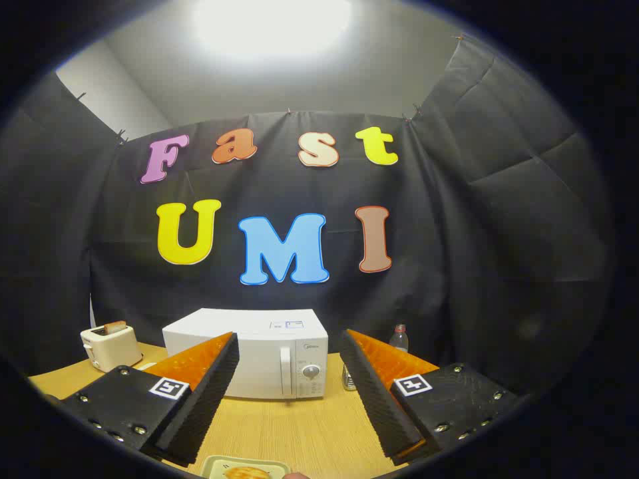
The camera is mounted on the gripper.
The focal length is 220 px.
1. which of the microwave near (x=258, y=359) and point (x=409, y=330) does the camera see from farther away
Point (x=409, y=330).
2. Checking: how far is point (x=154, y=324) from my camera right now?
Depth: 66.8 cm.
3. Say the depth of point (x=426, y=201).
Somewhere near 86.8 cm.
